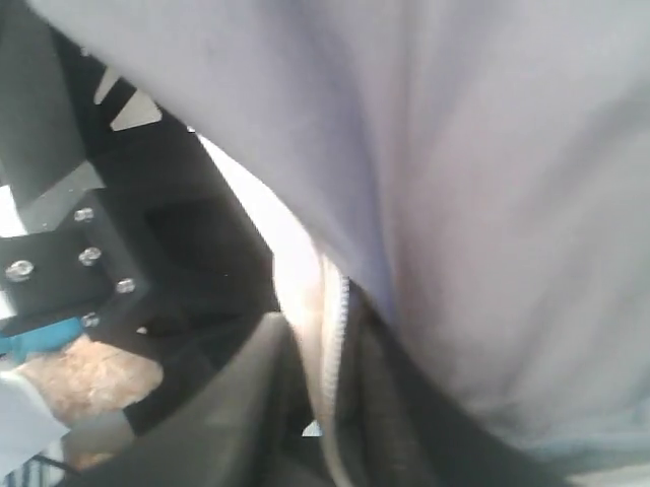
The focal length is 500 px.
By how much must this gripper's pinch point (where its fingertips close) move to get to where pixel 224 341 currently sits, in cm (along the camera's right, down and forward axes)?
(-7.4, 5.8, 26.1)

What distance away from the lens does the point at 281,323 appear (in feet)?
0.36

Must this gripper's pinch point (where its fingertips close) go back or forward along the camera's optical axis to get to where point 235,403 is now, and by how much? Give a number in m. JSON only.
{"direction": "back", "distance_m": 0.042}

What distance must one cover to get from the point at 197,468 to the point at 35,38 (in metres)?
0.42

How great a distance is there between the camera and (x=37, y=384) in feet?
1.21

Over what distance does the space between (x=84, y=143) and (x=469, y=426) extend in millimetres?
440

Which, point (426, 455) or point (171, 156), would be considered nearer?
point (426, 455)

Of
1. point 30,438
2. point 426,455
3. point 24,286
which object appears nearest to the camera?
point 426,455

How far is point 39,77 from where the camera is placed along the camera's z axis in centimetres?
40.6

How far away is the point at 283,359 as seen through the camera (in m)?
0.10

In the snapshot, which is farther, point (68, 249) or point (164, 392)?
point (164, 392)

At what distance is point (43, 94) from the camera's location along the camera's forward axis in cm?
41.6

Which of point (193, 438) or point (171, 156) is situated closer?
point (193, 438)

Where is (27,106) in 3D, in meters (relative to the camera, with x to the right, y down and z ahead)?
(-0.250, -0.099, 0.427)

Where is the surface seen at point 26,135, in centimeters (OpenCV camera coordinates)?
(-26.2, -7.7, 44.7)

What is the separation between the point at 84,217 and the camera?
294 mm

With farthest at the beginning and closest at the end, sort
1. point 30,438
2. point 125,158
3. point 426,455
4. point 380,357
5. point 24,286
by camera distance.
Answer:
point 125,158, point 30,438, point 24,286, point 380,357, point 426,455

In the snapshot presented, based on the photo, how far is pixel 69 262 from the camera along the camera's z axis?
276 millimetres

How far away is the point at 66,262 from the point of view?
27.5cm

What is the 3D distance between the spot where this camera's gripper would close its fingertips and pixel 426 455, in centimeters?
5.6

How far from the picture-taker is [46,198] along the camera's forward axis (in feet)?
1.56

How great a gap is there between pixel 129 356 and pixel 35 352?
0.09 meters

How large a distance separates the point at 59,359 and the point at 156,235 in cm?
14.9

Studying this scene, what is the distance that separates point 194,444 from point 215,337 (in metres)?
0.32

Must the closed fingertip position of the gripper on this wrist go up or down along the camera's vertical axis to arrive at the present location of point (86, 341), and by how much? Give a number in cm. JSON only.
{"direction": "down", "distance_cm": 5.6}

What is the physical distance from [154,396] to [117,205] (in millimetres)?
172

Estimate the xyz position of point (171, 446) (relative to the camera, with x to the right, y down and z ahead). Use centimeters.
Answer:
(-2.0, 2.9, 6.5)
